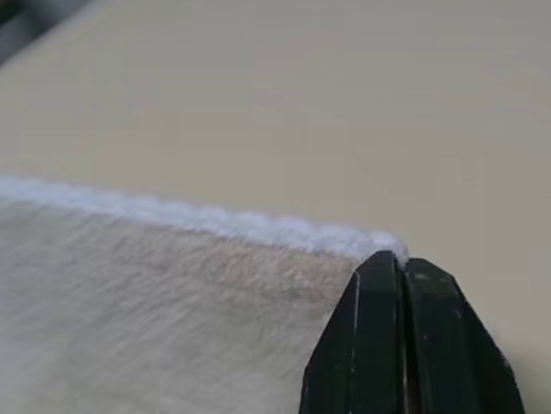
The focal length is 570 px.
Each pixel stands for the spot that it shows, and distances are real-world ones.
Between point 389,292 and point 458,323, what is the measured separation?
1.6 centimetres

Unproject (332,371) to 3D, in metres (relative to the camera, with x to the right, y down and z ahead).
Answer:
(0.009, 0.026, 0.089)

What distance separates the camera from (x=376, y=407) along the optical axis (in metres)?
0.079

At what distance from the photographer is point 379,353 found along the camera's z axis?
9.0cm

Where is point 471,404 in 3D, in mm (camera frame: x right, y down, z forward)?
(27, 28, 76)

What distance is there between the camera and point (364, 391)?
0.082 m

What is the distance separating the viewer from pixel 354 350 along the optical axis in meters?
0.091

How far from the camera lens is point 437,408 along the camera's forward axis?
77 millimetres

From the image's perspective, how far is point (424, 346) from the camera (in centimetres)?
8.9

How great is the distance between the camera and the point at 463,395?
0.255 ft

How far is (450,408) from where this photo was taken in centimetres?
7.6

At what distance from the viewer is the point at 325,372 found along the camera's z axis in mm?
89

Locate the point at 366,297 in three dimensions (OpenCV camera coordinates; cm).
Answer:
(1.7, 1.7, 10.5)
